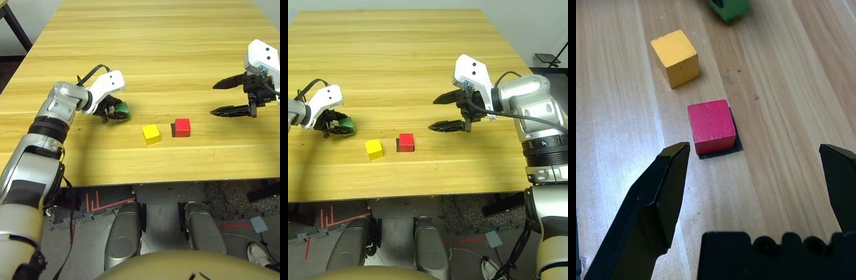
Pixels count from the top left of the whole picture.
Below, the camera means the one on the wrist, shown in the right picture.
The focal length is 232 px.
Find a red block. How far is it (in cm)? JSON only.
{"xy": [711, 125], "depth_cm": 21.8}
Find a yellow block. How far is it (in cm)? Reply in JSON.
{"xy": [675, 57], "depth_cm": 24.1}
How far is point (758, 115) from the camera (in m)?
0.271
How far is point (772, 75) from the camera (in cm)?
29.4
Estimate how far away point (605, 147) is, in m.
0.235
